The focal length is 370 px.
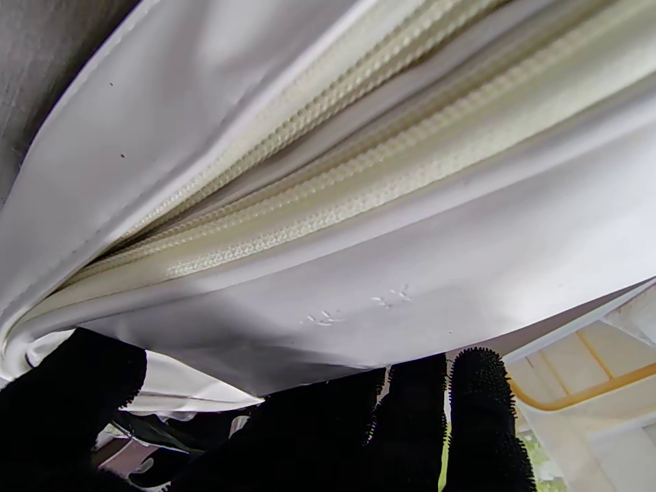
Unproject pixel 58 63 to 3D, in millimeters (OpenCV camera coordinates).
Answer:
(-73, -49, 94)

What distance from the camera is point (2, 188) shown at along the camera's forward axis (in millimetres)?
117

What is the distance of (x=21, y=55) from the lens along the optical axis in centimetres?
9.1

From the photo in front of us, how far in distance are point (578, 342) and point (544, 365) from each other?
5.2 centimetres

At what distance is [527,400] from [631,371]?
12.3 cm

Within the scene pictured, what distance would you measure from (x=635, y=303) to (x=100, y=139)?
1.964ft

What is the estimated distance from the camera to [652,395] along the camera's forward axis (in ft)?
1.55

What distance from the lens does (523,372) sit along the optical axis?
55.6 centimetres

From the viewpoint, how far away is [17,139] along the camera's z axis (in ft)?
0.35

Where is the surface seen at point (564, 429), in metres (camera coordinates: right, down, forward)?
(0.308, 0.241, 0.513)

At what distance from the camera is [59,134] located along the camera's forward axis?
6.8cm

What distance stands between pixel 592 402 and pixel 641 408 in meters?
0.05

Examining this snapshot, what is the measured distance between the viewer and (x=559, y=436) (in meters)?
0.51

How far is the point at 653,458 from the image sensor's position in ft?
1.51

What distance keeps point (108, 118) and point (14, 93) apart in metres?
0.06

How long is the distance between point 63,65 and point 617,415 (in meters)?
0.63

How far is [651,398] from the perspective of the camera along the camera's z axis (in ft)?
1.55

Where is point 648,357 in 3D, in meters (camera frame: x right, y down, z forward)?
(0.378, 0.133, 0.478)
